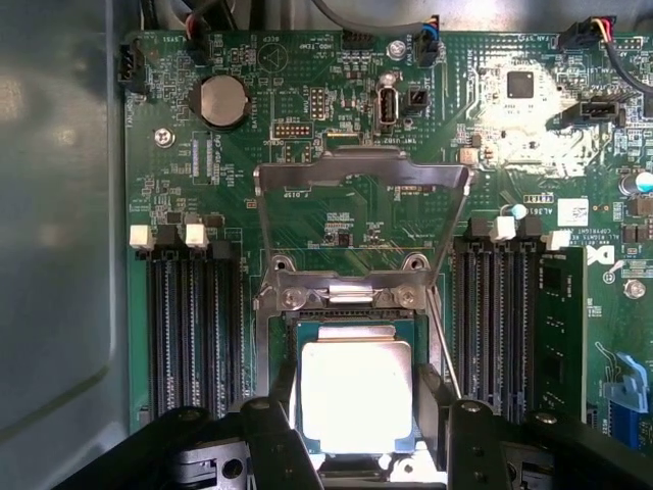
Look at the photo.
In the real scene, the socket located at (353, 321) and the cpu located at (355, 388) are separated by 1.1 inches, point to point.
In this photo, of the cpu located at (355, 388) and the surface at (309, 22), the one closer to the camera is the cpu located at (355, 388).
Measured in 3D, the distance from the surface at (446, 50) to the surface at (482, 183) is 2.2 inches.
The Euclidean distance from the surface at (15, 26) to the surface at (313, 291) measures 4.8 inches.
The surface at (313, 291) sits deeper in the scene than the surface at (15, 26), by 2.2 inches.
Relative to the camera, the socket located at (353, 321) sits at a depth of 6.2 inches.
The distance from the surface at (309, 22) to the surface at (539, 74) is 4.0 inches.
